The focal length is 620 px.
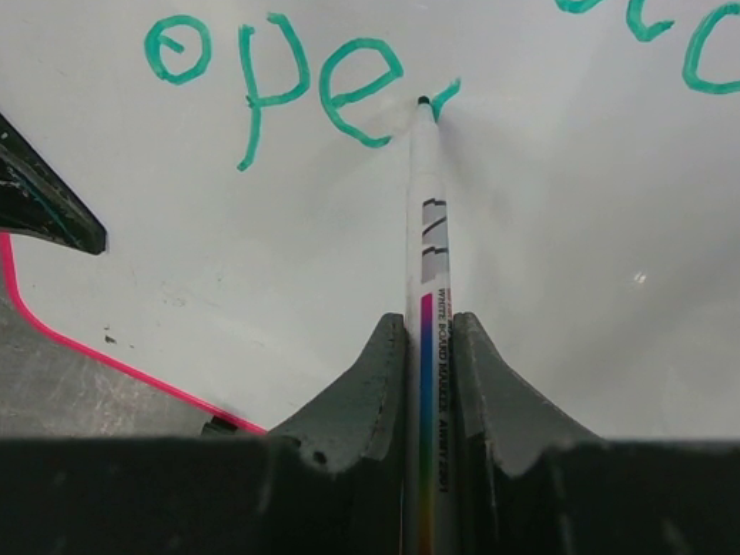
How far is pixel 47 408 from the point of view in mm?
339

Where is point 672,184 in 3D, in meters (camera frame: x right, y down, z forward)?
(0.085, -0.026, 0.164)

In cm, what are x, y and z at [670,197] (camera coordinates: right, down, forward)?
(8.6, -2.3, 16.6)

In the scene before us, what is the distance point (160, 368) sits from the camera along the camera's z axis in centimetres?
30.8

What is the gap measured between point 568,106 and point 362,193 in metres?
0.072

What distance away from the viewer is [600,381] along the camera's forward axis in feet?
0.712

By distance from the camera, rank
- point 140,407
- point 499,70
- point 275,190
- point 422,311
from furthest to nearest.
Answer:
point 140,407 > point 275,190 > point 499,70 > point 422,311

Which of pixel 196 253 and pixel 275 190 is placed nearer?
pixel 275 190

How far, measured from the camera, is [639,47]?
0.146 meters

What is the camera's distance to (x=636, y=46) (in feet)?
0.482

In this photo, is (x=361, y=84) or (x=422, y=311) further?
(x=361, y=84)

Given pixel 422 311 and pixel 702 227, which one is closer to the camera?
pixel 422 311

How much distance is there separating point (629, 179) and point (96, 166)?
0.189 meters

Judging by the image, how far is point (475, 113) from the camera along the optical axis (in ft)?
0.567

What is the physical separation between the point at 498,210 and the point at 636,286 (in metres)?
0.051

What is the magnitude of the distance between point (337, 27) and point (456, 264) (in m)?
0.084

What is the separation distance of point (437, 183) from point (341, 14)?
0.183 ft

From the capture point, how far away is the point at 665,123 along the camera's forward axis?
155 mm

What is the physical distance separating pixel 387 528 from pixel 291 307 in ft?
0.564

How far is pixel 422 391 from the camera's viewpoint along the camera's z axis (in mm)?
117

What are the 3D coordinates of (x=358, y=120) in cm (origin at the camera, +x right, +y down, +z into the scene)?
(-0.3, -4.8, 18.8)

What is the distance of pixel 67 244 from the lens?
26.4 cm

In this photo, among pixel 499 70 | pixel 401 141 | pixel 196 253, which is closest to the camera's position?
pixel 499 70
